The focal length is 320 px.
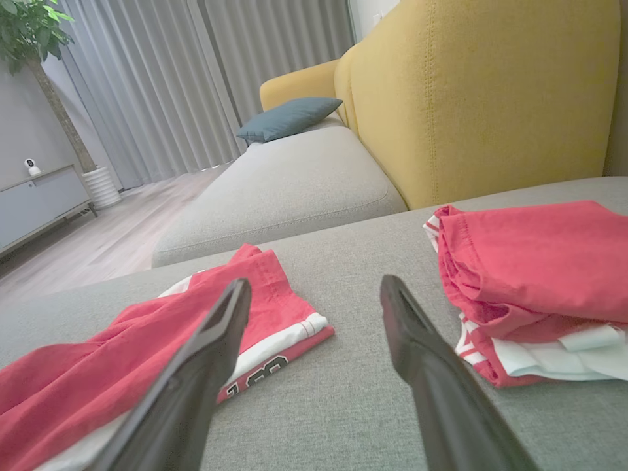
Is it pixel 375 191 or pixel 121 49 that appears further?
pixel 121 49

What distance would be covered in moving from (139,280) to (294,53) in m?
3.567

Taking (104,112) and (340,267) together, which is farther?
(104,112)

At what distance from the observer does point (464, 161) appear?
531mm

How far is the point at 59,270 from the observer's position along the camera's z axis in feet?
5.936

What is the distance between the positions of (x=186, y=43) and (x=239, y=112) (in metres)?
0.820

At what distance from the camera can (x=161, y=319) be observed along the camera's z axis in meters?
0.238

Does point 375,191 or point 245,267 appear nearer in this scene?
point 245,267

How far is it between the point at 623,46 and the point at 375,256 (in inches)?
20.28

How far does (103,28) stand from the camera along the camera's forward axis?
330.4 cm

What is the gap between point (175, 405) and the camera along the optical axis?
0.062 metres

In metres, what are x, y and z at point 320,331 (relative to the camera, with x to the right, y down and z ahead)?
(0.005, 0.072, 0.235)

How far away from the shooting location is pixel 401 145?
2.127ft

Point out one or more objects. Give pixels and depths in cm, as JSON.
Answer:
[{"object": "garment", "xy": [88, 372], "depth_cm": 20.5}]

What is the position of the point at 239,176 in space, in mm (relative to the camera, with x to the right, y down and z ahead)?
(-227, -180, 1002)

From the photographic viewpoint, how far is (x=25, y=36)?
264.9 centimetres

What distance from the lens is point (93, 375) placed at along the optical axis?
0.206m

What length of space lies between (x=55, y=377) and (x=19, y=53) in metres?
3.753
